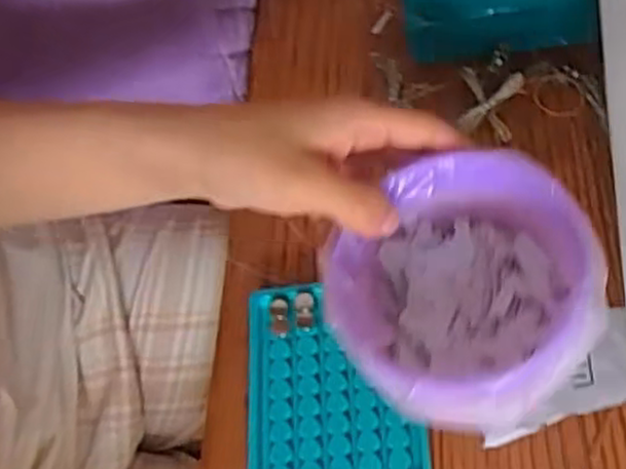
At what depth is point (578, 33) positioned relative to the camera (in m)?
0.475

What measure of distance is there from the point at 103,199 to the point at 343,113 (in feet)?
0.432

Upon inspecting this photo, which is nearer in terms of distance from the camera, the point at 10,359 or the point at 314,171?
the point at 314,171

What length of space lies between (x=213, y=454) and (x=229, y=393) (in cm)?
3.4

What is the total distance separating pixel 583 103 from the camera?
0.486 meters

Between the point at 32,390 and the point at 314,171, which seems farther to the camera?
the point at 32,390

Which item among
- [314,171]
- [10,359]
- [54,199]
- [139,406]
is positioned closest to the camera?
[314,171]

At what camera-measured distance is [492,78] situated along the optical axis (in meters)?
0.483

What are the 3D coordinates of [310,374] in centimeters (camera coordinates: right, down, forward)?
(0.0, 7.8, 43.1)

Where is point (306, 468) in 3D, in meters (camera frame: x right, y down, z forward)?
(-0.002, 0.123, 0.408)

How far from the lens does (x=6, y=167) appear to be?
38.1 centimetres

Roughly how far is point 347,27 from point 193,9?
122 mm

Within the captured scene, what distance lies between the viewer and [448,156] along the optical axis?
326 mm

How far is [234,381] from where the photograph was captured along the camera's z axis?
45.0cm

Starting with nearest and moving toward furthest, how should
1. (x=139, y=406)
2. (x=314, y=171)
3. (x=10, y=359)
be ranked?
(x=314, y=171), (x=10, y=359), (x=139, y=406)

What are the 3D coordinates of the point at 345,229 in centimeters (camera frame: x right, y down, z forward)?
(1.5, -0.2, 32.9)

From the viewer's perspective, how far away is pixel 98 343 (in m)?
0.487

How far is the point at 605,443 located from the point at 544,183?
164 mm

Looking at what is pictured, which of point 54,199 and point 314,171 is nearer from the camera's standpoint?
point 314,171

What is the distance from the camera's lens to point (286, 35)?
57.4cm

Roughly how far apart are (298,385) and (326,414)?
2.3cm

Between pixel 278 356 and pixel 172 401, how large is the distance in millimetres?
106

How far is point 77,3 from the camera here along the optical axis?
0.472m
